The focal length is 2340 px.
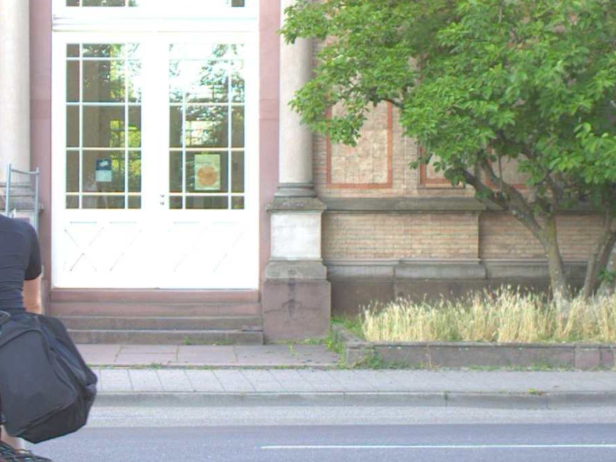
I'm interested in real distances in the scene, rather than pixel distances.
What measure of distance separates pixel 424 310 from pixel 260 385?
2942 millimetres

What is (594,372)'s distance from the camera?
25104mm

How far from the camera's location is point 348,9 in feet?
86.8

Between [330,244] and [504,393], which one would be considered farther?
[330,244]

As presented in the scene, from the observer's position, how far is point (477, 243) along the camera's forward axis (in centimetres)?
2967

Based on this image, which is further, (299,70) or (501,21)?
(299,70)

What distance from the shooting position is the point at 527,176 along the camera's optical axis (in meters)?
29.8

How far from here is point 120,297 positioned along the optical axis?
29.6 metres

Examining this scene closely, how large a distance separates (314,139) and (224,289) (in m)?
2.23

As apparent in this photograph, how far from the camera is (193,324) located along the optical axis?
28953 mm

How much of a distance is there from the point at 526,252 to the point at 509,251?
21cm

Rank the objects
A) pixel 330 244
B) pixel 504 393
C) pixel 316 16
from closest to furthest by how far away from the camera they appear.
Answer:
pixel 504 393 → pixel 316 16 → pixel 330 244

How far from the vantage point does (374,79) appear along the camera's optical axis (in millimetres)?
29698

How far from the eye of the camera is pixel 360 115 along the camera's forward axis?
29753mm

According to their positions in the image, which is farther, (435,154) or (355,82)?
(435,154)

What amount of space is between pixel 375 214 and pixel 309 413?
8911 millimetres

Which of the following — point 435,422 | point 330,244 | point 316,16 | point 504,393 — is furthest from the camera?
point 330,244

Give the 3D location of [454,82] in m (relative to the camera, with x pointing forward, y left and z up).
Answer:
(25.59, -1.59, 1.60)

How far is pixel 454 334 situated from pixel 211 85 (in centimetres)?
580

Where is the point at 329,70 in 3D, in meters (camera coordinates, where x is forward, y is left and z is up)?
(29.36, -0.26, 2.00)

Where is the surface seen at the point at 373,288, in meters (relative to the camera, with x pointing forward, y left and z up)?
(29.42, -0.82, -0.72)

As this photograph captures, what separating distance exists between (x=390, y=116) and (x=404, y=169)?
27.4 inches

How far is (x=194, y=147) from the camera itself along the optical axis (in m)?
29.9
